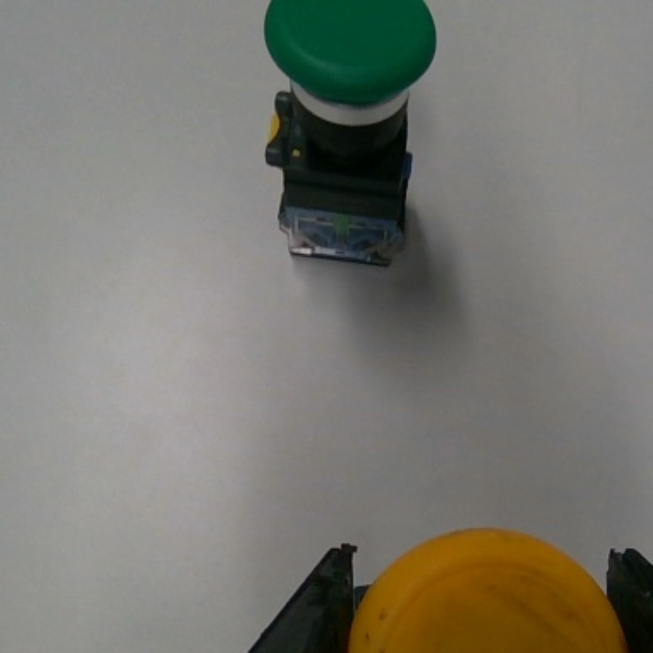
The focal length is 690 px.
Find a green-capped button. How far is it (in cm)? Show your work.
Pixel: (357, 52)
Edge pixels: (269, 53), (434, 53)
Size in the image = 434 - 269 = 165 px
Actual size ≈ 3.4 cm
Depth = focal length * actual size / size in the image = 690 * 3.4 / 165 = 14.2 cm
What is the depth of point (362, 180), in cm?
17.3
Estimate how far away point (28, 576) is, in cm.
17.5
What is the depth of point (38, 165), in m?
0.21
